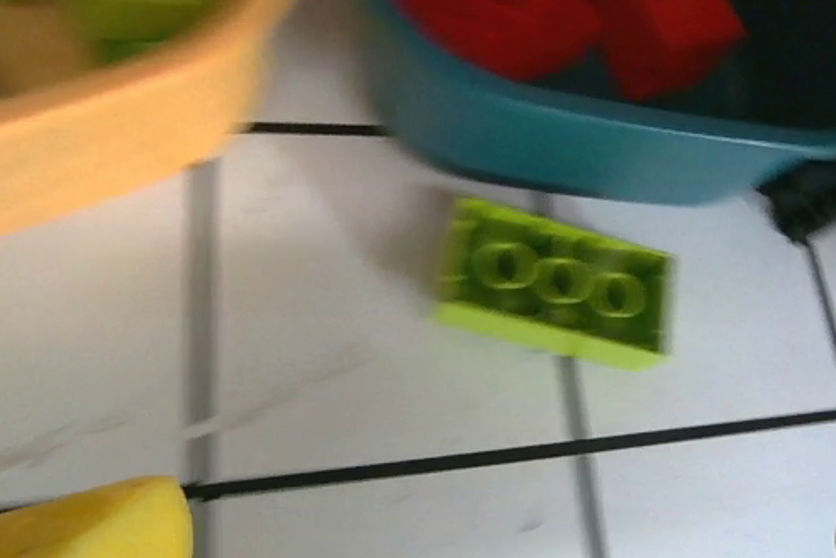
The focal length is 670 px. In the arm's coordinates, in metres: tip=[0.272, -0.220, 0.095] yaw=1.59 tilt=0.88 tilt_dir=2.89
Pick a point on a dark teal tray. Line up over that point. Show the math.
Dark teal tray: at (819, 77)
Going straight down, the gripper lands at: (404, 520)
Gap right in the image: about 0.120 m
Gap up in the image: about 0.134 m
Image right, in the arm's axes = (cos(yaw), sin(yaw)) = (cos(1.59), sin(1.59)) = (-0.019, 1.000)
Image up, in the arm's axes = (-sin(yaw), cos(yaw)) = (-1.000, -0.019)
Move = gap right * image right + gap up * image up = 0.120 * (-0.019, 1.000) + 0.134 * (-1.000, -0.019) = (-0.136, 0.117) m
Goal = tip + move = (0.272, -0.220) + (-0.136, 0.117) = (0.136, -0.103) m
Length of the move = sqrt((-0.136)^2 + 0.117^2) = 0.179 m
Lined up before moving (within 0.02 m)? 0.179 >= 0.02, so no
